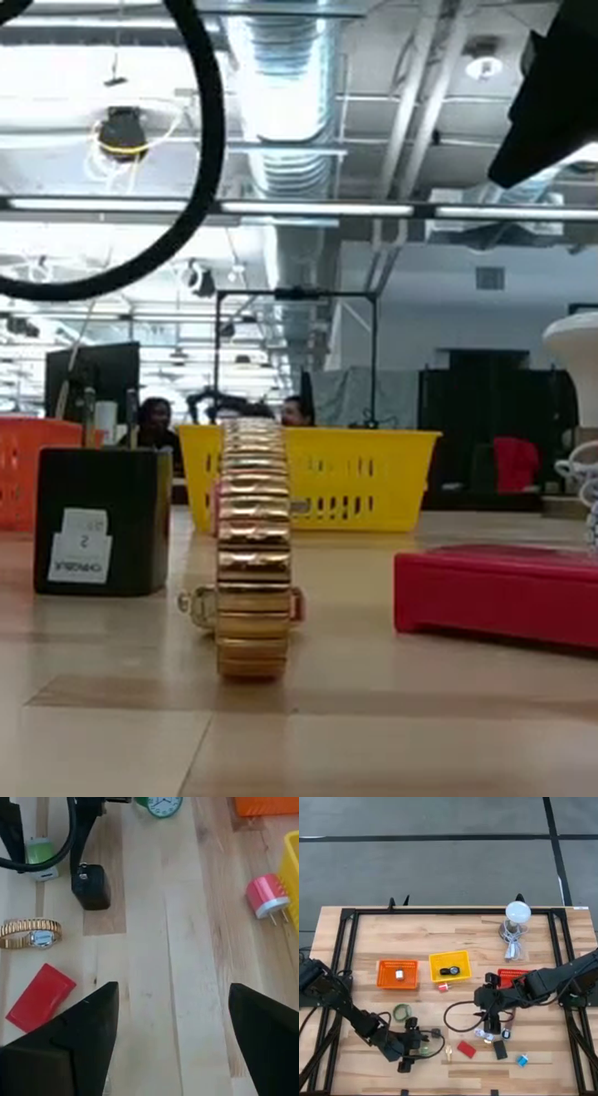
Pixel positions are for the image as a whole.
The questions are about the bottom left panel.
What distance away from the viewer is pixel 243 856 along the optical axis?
309 millimetres

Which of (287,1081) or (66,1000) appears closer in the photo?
(287,1081)

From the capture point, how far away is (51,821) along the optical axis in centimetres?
33.2

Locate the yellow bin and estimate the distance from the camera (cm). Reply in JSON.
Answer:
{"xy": [298, 922], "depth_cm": 26.6}

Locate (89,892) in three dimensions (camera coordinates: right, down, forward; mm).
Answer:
(-58, -51, 260)

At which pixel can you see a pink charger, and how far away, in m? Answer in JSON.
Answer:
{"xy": [265, 895], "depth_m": 0.263}

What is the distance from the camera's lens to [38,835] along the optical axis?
326 mm

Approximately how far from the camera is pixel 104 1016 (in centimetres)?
8.3

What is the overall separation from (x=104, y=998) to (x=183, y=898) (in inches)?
8.85

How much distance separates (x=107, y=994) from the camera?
0.299 ft

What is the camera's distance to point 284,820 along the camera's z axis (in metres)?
0.321

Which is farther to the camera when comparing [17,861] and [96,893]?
[17,861]

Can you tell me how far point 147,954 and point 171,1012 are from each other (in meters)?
0.063

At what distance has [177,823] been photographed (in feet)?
1.065

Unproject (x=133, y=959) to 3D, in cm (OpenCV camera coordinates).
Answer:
(-1.6, 1.3, 27.7)

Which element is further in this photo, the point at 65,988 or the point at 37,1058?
the point at 65,988

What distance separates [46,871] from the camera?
0.294 metres

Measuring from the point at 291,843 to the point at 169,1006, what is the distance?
193 millimetres

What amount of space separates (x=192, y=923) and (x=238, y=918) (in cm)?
5.0
